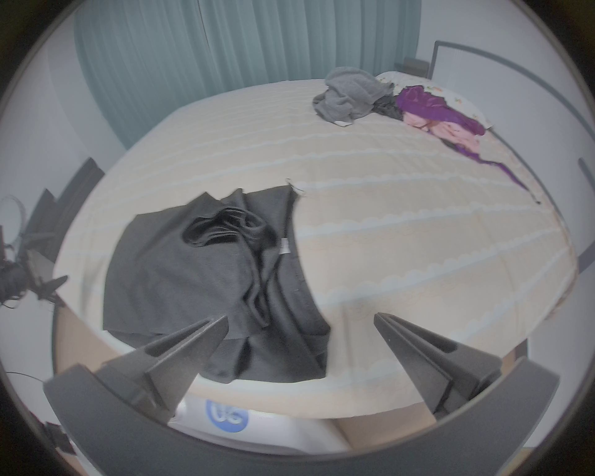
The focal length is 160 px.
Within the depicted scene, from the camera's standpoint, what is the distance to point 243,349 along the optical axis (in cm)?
11.4

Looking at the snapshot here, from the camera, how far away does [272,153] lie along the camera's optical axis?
27.8cm

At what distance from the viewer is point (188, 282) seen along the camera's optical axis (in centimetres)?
14.6

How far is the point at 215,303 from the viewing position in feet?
0.444

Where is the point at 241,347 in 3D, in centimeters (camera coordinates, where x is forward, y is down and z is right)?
(11.4, 9.1, -4.6)

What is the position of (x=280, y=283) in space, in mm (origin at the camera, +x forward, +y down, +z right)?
(155, 44, -16)

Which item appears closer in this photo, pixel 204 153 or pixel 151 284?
pixel 151 284

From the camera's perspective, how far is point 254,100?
0.546 meters

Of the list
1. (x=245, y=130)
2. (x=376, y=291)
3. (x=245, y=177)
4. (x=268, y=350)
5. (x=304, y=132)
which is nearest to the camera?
(x=268, y=350)

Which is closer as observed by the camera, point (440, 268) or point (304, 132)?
point (440, 268)

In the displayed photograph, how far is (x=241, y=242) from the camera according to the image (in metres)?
0.162

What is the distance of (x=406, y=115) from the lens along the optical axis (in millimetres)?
327

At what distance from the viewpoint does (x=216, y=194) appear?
0.236 metres

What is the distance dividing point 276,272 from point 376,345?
117mm

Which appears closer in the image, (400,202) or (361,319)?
(361,319)

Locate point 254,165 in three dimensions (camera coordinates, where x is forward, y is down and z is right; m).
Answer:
(0.265, -0.128, -0.076)

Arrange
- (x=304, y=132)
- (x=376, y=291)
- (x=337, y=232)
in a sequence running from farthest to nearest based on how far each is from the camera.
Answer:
(x=304, y=132) > (x=337, y=232) > (x=376, y=291)

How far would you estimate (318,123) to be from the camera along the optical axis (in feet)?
1.107

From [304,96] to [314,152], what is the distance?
17.77 inches

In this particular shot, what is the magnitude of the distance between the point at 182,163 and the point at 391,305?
0.471 metres

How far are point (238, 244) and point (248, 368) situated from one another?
11.8 cm

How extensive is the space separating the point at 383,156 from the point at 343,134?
101 millimetres

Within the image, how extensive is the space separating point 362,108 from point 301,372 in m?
0.547
